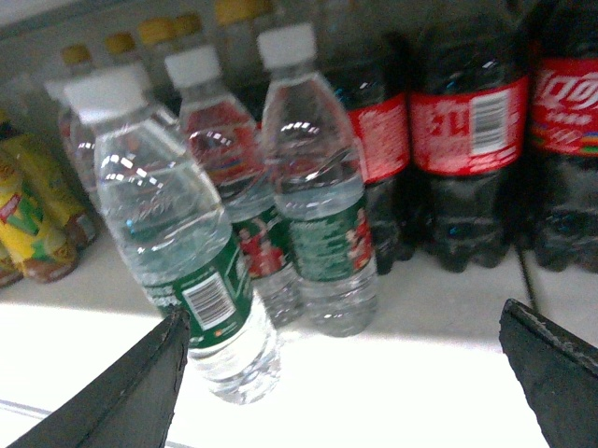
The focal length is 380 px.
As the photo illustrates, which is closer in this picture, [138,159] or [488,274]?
[138,159]

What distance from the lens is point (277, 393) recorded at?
275 mm

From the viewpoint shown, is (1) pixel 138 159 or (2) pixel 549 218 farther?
(2) pixel 549 218

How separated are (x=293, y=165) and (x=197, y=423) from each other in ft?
0.640

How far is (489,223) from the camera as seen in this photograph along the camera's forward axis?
303mm

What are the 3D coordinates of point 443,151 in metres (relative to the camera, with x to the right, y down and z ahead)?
(0.101, -0.058, 0.272)

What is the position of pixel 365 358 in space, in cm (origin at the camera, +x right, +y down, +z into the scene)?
(4.6, 9.7, 28.3)

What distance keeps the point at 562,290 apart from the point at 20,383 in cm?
47.4

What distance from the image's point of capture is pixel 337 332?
0.990 feet

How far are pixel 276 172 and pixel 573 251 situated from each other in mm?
237

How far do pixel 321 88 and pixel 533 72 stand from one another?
5.89 inches

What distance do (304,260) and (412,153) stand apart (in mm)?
127

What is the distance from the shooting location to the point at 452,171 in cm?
27.6

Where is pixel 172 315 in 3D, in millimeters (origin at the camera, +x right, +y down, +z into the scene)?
(-33, 21, 94)

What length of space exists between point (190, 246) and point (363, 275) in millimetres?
136

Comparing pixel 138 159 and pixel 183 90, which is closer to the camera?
pixel 138 159

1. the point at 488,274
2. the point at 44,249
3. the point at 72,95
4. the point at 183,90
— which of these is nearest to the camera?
the point at 72,95

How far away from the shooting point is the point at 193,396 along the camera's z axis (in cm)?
28.7

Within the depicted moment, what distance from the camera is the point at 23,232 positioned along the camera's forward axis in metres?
0.443

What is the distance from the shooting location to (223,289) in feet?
0.718

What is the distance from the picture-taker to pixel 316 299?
0.288m

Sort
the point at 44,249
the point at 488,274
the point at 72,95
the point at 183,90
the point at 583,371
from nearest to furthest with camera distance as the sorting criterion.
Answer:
1. the point at 583,371
2. the point at 72,95
3. the point at 183,90
4. the point at 488,274
5. the point at 44,249

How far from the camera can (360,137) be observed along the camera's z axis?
11.14 inches
